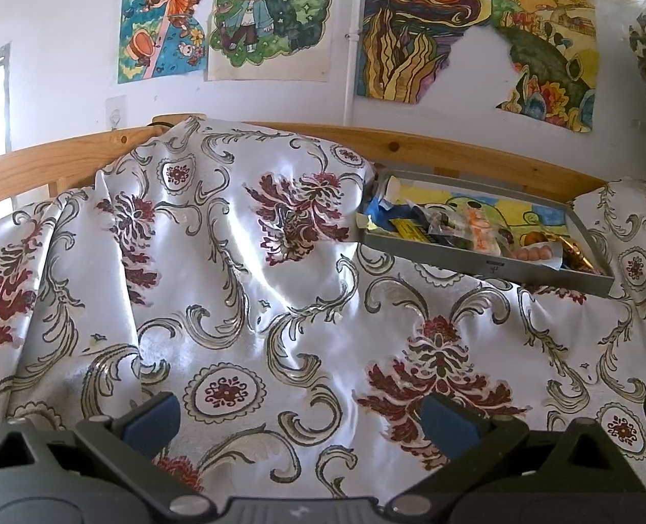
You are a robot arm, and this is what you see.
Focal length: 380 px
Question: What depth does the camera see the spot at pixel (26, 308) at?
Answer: 203mm

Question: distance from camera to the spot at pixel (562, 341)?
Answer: 362mm

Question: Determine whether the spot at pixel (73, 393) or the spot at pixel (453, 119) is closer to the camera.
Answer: The spot at pixel (73, 393)

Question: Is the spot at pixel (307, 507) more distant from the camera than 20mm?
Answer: Yep

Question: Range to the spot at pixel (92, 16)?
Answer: 672mm

